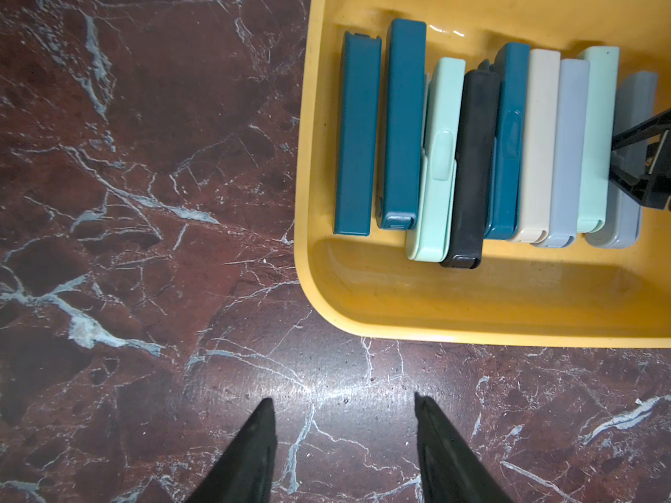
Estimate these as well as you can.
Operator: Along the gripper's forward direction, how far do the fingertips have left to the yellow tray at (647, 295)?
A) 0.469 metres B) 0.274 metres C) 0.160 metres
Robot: C) 0.160 metres
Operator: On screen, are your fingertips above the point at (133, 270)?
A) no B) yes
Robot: A) no
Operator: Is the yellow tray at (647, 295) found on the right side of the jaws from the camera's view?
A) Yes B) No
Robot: A) Yes
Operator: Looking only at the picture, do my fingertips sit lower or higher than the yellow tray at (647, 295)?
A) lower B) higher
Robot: A) lower
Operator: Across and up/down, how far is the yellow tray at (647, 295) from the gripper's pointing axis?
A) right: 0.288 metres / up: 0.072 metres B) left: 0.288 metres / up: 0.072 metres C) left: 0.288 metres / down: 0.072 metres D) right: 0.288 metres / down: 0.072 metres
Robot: D) right: 0.288 metres / down: 0.072 metres
